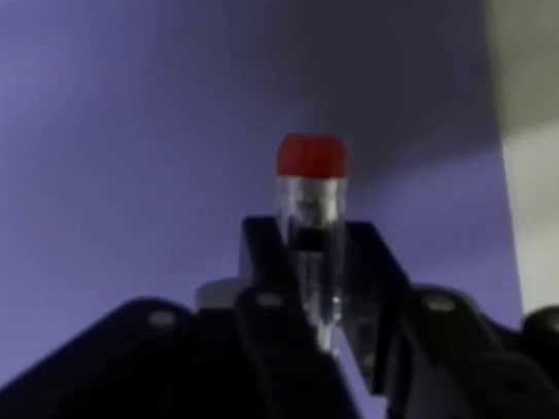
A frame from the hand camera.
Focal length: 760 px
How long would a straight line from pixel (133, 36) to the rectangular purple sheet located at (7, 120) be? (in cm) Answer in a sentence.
The actual distance between pixel (133, 36) and the rectangular purple sheet located at (7, 120) is close to 4.9 cm.

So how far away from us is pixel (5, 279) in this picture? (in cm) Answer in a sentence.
The camera is separated from pixel (5, 279) by 24.4 cm.

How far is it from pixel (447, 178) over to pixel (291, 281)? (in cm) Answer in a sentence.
The distance of pixel (447, 178) from pixel (291, 281) is about 12.0 cm.

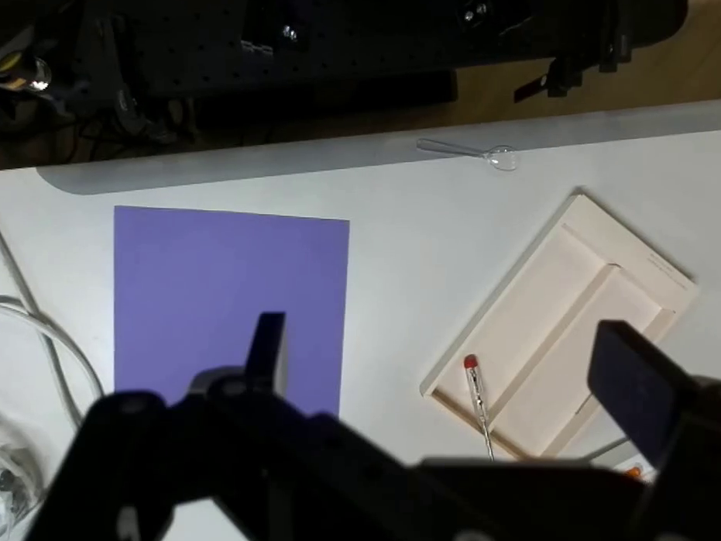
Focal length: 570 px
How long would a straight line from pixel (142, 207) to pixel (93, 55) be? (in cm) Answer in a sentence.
The actual distance between pixel (142, 207) and pixel (93, 55) is close to 15.9 cm.

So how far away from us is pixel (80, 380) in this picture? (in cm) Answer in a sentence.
The camera is separated from pixel (80, 380) by 63.2 cm.

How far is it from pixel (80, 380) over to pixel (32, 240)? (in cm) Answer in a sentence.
The distance of pixel (80, 380) from pixel (32, 240) is about 16.5 cm.

